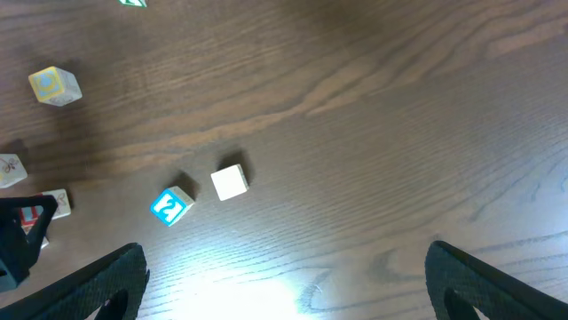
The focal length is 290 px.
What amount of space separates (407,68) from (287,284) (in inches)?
11.48

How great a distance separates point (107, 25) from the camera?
1.088 feet

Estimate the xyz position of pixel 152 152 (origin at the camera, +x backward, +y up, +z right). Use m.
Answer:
(-0.334, 0.007, -0.150)

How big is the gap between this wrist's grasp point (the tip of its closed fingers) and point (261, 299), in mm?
277

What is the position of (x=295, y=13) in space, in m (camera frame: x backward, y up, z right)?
(-0.336, 0.170, 0.017)

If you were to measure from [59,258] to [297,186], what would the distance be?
29.0cm

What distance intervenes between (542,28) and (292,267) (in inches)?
16.25

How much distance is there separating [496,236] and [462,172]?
8.9 cm

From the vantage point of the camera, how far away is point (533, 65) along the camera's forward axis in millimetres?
342

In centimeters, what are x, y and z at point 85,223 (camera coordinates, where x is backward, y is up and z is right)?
(-33.3, -7.6, -22.8)

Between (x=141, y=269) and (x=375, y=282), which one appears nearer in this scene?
(x=141, y=269)

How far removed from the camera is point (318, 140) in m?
0.338

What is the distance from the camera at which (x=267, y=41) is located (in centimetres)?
33.6

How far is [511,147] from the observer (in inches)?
13.50

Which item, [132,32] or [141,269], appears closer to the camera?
[141,269]

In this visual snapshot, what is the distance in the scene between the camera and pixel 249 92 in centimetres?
33.6

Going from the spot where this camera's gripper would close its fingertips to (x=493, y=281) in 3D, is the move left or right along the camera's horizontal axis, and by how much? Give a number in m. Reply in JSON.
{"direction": "right", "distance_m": 0.049}

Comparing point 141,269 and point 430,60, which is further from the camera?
point 430,60

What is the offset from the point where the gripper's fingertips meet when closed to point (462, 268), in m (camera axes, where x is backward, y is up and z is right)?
(0.021, 0.007, 0.047)

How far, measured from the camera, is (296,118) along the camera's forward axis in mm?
337

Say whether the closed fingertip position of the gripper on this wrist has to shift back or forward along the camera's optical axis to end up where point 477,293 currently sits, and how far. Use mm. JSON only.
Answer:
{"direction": "back", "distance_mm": 28}

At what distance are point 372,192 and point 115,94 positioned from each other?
321mm

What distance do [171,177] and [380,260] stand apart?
265mm

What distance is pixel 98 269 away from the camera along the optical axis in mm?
77

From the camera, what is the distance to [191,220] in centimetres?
33.6
